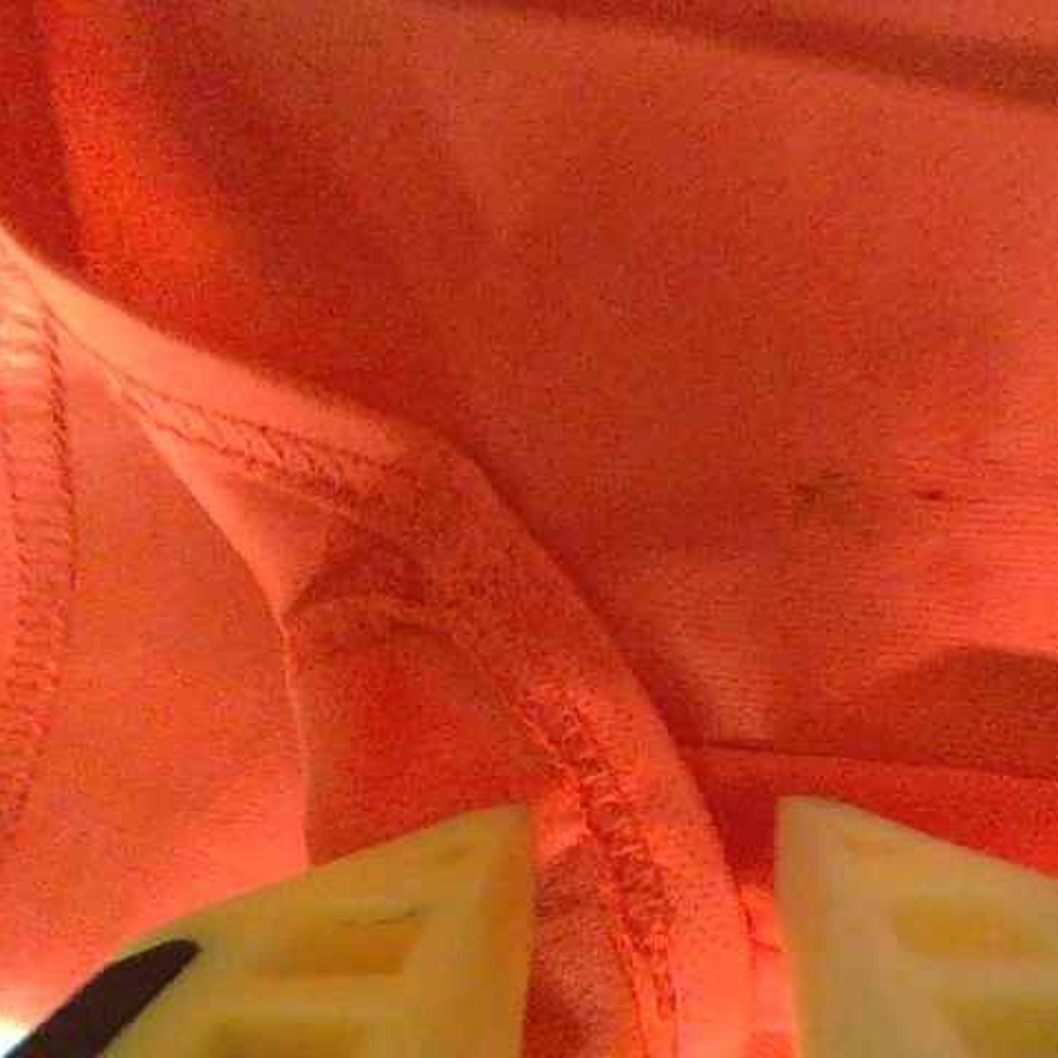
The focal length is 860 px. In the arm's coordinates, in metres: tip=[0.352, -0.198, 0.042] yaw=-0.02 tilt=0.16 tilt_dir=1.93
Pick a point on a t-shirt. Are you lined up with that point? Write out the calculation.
T-shirt: pixel (810, 329)
Going straight down, the gripper lands at: (658, 820)
Offset right in the image ≈ 0.017 m
Offset up in the image ≈ 0.053 m
Image right, in the arm's axes = (cos(yaw), sin(yaw)) = (cos(-0.02), sin(-0.02)) = (1.000, -0.020)
Image up, in the arm's axes = (-sin(yaw), cos(yaw)) = (0.020, 1.000)
Move = offset right × image right + offset up × image up = 0.017 × (1.000, -0.020) + 0.053 × (0.020, 1.000) = (0.018, 0.053) m
New position = tip + move = (0.352, -0.198) + (0.018, 0.053) = (0.370, -0.145) m
Distance to move = √(0.018² + 0.053²) = 0.056 m
Lined up (within 0.02 m)? 0.056 ≥ 0.02, so no
